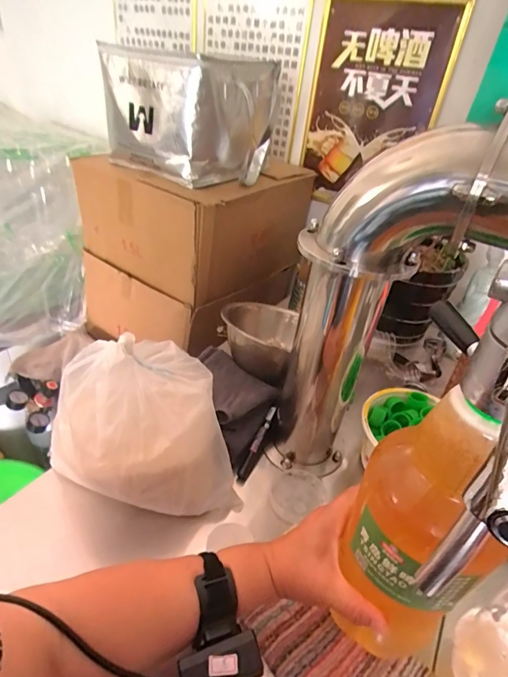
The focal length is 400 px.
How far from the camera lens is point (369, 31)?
94.7cm

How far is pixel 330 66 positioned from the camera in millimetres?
1031

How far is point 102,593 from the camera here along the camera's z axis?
337 mm

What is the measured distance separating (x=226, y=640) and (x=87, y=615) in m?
0.122

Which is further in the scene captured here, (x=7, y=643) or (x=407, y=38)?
(x=407, y=38)

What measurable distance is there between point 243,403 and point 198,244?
40.2 centimetres

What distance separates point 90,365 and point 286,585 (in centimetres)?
33.3

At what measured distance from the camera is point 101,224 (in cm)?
105.7

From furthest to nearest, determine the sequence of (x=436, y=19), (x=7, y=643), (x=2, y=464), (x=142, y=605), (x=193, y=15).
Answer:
(x=2, y=464)
(x=193, y=15)
(x=436, y=19)
(x=142, y=605)
(x=7, y=643)

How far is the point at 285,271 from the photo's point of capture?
129.2cm

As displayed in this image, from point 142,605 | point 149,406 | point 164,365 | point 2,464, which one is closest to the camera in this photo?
point 142,605

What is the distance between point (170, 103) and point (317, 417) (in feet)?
2.193

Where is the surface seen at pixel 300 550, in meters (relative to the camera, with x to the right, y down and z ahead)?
(0.046, 0.210, 0.391)

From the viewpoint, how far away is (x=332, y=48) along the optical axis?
100.3 centimetres

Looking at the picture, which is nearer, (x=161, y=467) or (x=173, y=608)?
(x=173, y=608)

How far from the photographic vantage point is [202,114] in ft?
2.568

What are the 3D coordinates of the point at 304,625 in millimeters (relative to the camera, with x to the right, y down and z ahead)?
(57, 324, 447)

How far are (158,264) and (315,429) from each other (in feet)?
2.226

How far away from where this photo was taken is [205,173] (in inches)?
34.88

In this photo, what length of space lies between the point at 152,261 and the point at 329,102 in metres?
0.658

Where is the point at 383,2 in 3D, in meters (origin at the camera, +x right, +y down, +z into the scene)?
(0.297, -0.773, 0.910)

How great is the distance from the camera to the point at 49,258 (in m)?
1.261

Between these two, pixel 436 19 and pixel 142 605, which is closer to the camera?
pixel 142 605
